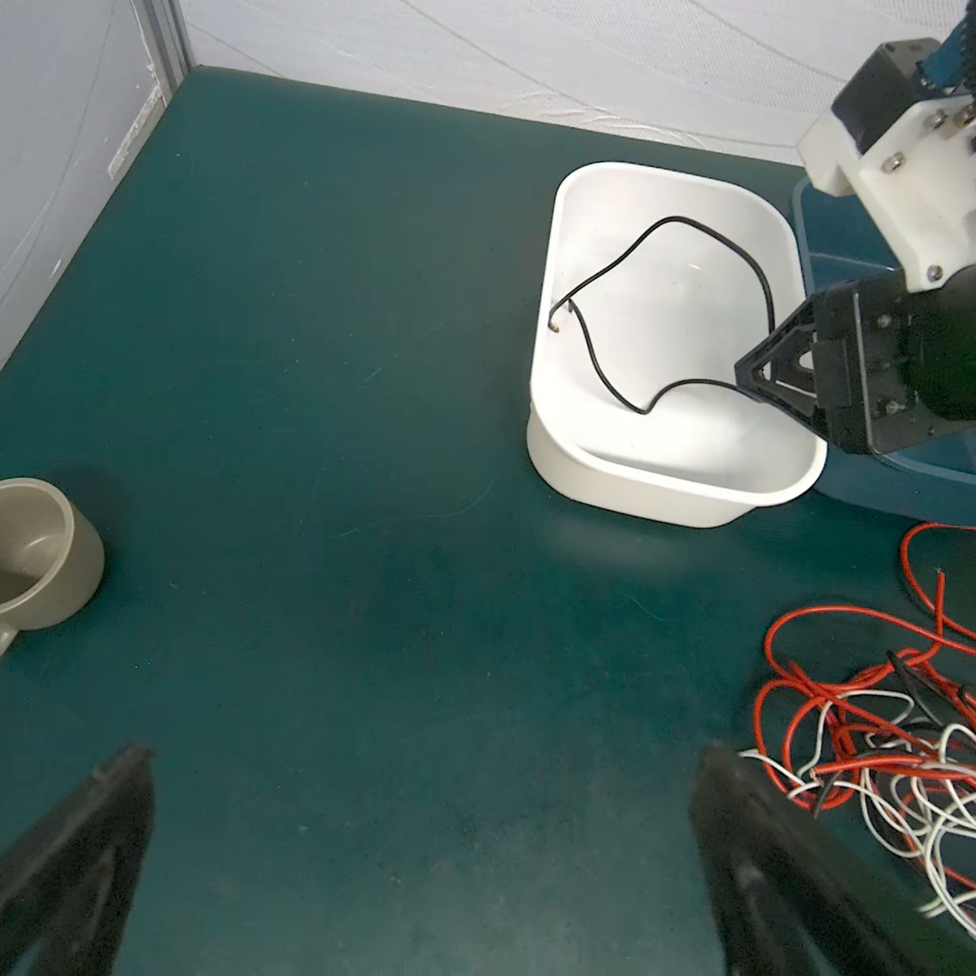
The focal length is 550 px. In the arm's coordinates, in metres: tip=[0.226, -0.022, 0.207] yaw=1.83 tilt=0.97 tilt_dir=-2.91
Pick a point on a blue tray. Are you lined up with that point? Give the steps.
Blue tray: pixel (968, 493)
Spot straight below the gripper: (397, 790)
Gap right in the picture ≈ 0.316 m
Gap up in the picture ≈ 0.133 m
Picture right, in the arm's axes = (cos(yaw), sin(yaw)) = (cos(1.83), sin(1.83)) = (-0.256, 0.967)
Picture up, in the arm's axes = (-sin(yaw), cos(yaw)) = (-0.967, -0.256)
Move = gap right * picture right + gap up * picture up = 0.316 * (-0.256, 0.967) + 0.133 * (-0.967, -0.256) = (-0.210, 0.272) m
New position = tip + move = (0.226, -0.022) + (-0.210, 0.272) = (0.016, 0.250) m
Length of the move = sqrt((-0.210)^2 + 0.272^2) = 0.344 m
Lined up (within 0.02 m)? 0.344 >= 0.02, so no
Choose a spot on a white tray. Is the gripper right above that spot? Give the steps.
White tray: pixel (713, 455)
Spot straight below the gripper: (397, 790)
Gap right in the picture ≈ 0.207 m
Gap up in the picture ≈ 0.180 m
Picture right, in the arm's axes = (cos(yaw), sin(yaw)) = (cos(1.83), sin(1.83)) = (-0.256, 0.967)
Picture up, in the arm's axes = (-sin(yaw), cos(yaw)) = (-0.967, -0.256)
Move = gap right * picture right + gap up * picture up = 0.207 * (-0.256, 0.967) + 0.180 * (-0.967, -0.256) = (-0.227, 0.154) m
New position = tip + move = (0.226, -0.022) + (-0.227, 0.154) = (-0.001, 0.132) m
Length of the move = sqrt((-0.227)^2 + 0.154^2) = 0.274 m
Lined up (within 0.02 m)? 0.274 >= 0.02, so no
